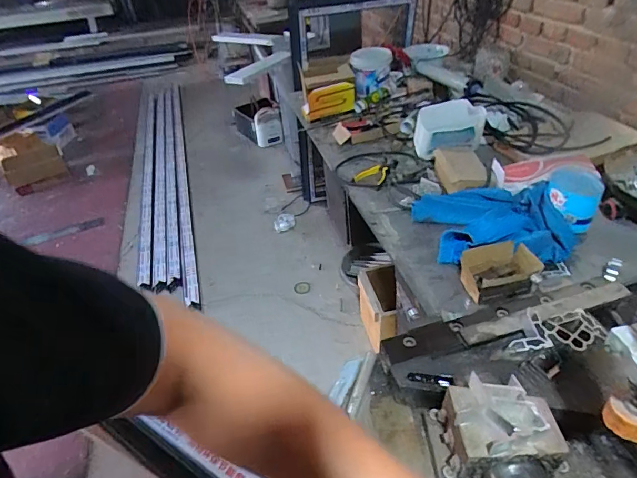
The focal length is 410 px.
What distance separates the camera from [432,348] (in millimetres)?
594

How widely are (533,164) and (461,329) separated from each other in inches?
27.64

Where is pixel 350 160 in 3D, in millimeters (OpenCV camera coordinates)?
(114, -277, 1462)

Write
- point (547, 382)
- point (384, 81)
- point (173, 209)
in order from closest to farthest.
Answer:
point (547, 382) < point (384, 81) < point (173, 209)

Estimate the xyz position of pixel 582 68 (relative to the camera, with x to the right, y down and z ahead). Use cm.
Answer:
(94.4, -61.2, 147.6)

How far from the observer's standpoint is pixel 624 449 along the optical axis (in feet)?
1.659

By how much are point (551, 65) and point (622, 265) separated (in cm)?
114.2

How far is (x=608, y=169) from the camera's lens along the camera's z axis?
42.22 inches

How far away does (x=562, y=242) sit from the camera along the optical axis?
37.66 inches

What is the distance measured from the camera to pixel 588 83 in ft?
4.696

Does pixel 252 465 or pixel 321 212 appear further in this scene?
pixel 321 212

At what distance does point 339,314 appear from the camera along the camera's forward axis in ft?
6.258

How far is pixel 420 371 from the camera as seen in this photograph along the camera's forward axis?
0.567 meters

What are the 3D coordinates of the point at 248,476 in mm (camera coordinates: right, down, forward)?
(-78, 264, 458)

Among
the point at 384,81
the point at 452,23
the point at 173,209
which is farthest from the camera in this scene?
the point at 173,209

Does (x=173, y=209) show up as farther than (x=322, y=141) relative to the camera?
Yes

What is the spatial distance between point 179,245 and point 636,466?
2.243m

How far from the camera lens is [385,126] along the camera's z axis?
1.536 meters

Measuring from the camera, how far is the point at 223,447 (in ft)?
1.033

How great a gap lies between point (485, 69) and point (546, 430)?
171.9 centimetres

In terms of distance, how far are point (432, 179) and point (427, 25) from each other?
1.477m

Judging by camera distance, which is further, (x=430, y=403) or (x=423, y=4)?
(x=423, y=4)

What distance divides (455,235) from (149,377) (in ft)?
2.829
